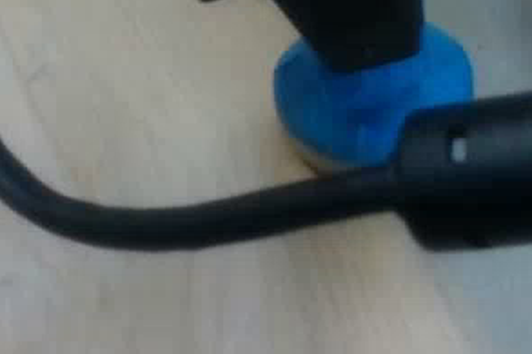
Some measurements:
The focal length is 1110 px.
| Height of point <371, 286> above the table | 0.0 cm |
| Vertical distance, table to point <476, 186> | 10.9 cm |
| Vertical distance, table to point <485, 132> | 11.2 cm |
